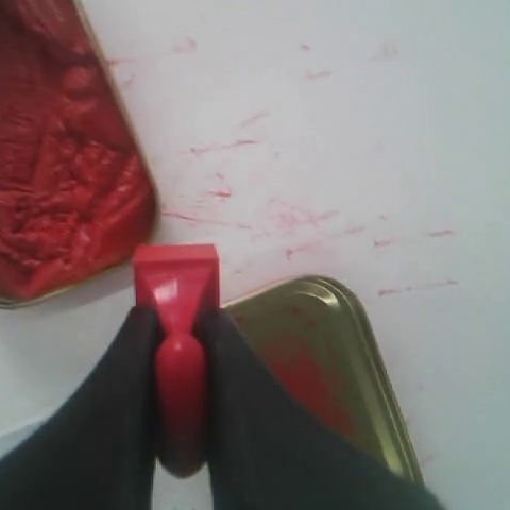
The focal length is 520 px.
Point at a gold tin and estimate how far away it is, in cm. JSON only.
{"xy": [305, 324], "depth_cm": 22.1}
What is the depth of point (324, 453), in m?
0.067
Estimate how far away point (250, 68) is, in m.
0.218
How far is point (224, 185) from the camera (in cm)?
21.9
